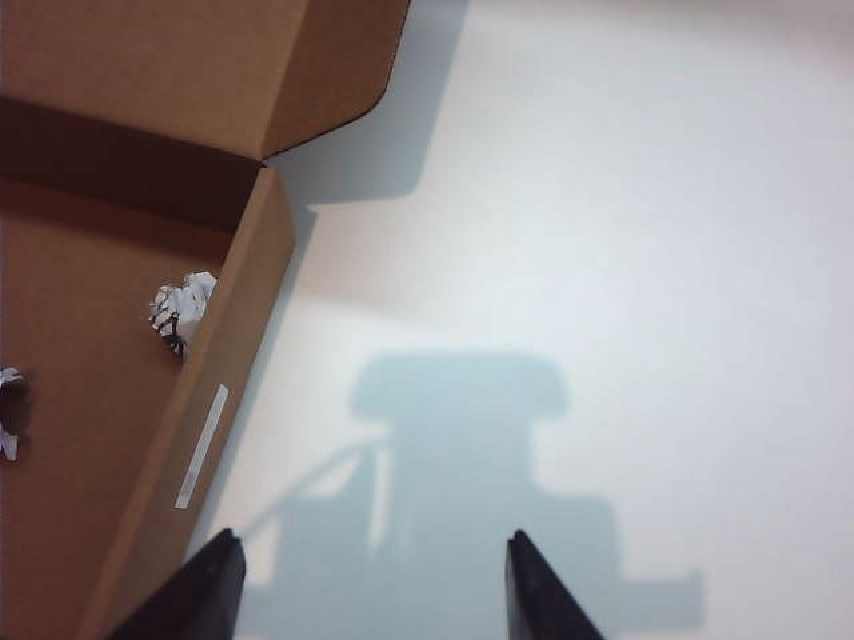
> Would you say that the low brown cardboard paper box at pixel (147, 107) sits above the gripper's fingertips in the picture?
yes
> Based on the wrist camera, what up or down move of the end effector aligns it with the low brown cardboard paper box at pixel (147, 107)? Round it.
0.03 m up
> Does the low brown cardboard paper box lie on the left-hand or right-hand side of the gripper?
left
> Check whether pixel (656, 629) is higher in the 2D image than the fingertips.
no
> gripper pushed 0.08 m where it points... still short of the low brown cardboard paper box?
yes
